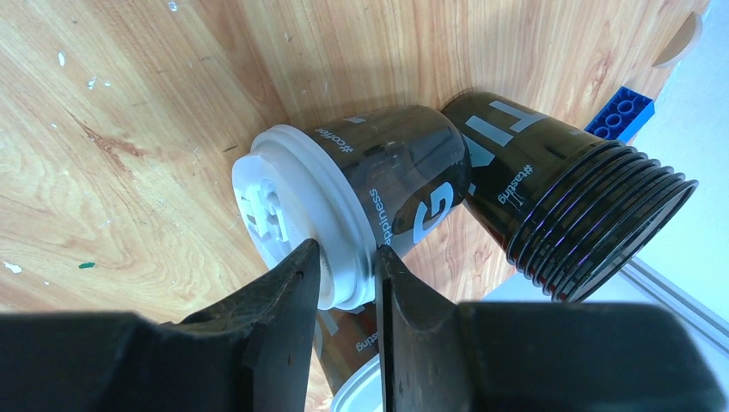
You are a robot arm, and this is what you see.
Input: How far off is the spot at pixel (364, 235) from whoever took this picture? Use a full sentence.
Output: The z-distance from the camera to the spot at pixel (364, 235) is 13.5 cm.
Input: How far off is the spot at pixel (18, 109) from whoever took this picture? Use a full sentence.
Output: The z-distance from the camera to the spot at pixel (18, 109) is 12.4 cm.
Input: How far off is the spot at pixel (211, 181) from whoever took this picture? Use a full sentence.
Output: The z-distance from the camera to the spot at pixel (211, 181) is 18.3 cm.
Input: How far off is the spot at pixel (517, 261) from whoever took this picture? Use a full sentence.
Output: The z-distance from the camera to the spot at pixel (517, 261) is 19.8 cm.
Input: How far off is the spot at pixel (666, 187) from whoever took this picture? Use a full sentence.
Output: The z-distance from the camera to the spot at pixel (666, 187) is 16.1 cm.
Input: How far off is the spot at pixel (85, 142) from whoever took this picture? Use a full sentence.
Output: The z-distance from the camera to the spot at pixel (85, 142) is 14.1 cm.
